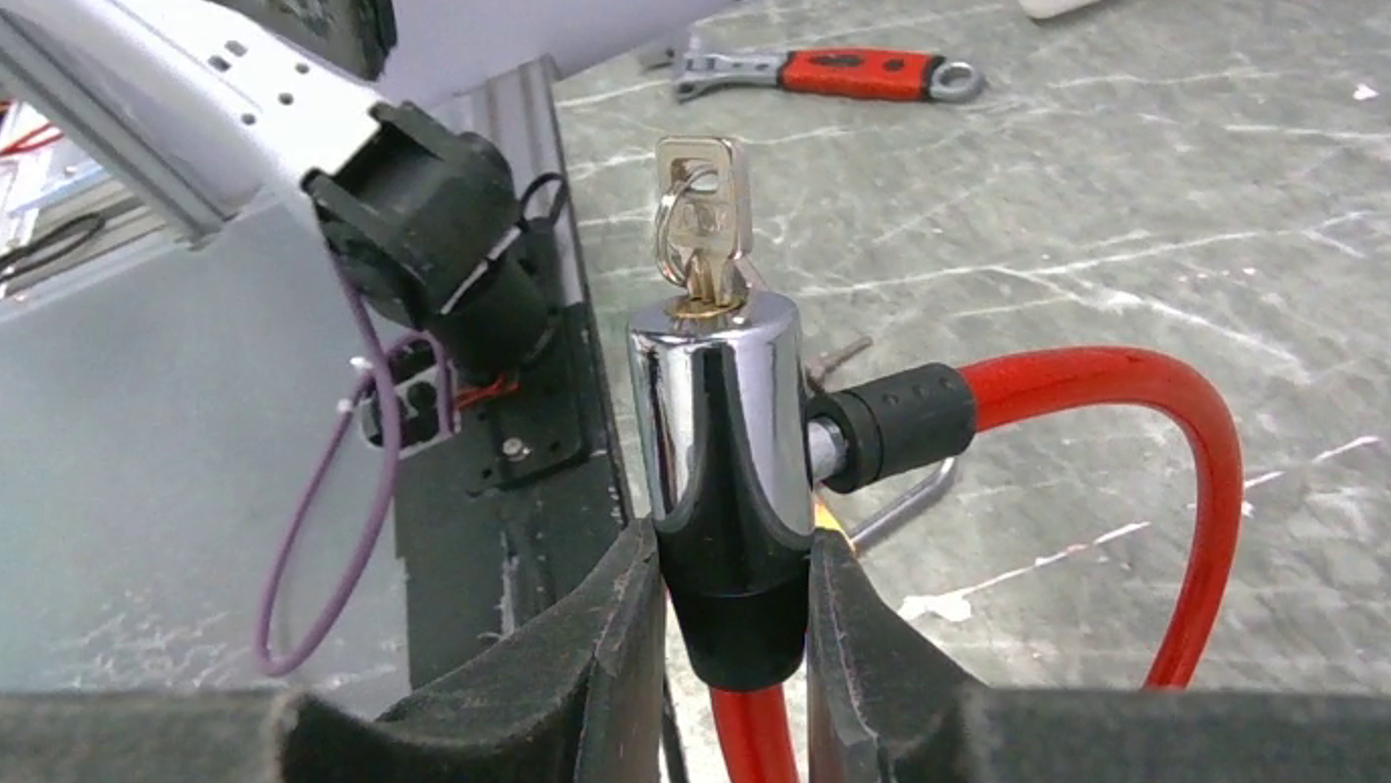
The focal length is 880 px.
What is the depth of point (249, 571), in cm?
48.7
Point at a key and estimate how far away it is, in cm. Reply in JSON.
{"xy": [704, 225], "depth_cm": 11.7}
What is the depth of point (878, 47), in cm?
58.9
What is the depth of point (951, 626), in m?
0.366
